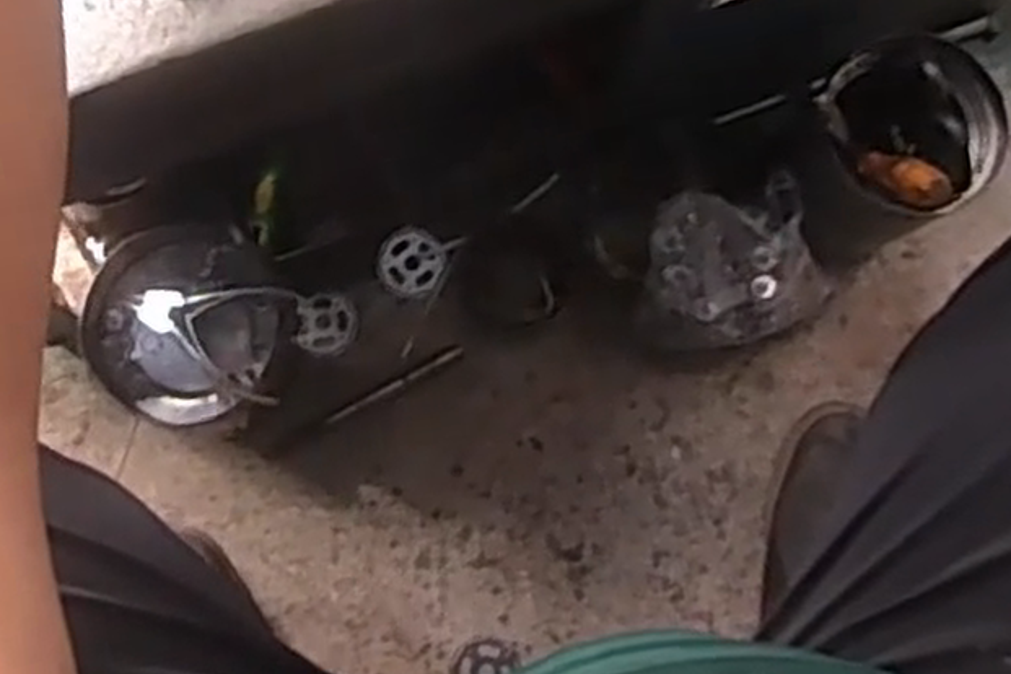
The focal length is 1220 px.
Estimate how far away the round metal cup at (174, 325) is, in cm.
78.3
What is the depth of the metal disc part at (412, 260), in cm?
92.2
